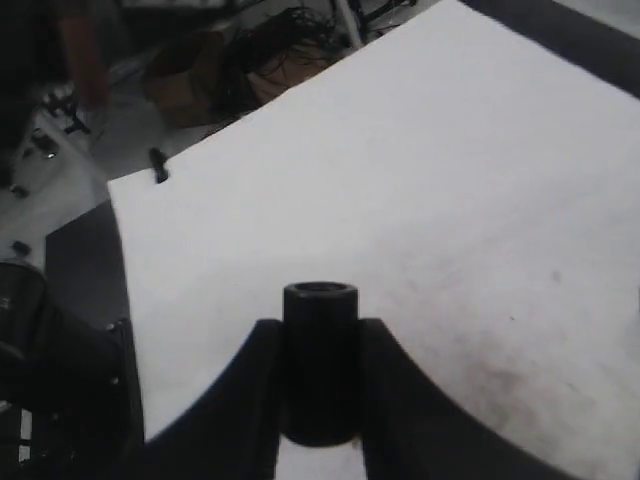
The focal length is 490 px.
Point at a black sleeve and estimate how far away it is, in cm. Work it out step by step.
Pixel: (320, 309)
Endpoints: (321, 282), (321, 446)
Apparent span = 446 - 282 = 164 px
True span ~ 3.5 cm
Distance = focal length * true span / apparent span = 490 * 3.5 / 164 = 10.5 cm
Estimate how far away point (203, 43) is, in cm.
206.1
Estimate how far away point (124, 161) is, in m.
2.18
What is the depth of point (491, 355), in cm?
39.8
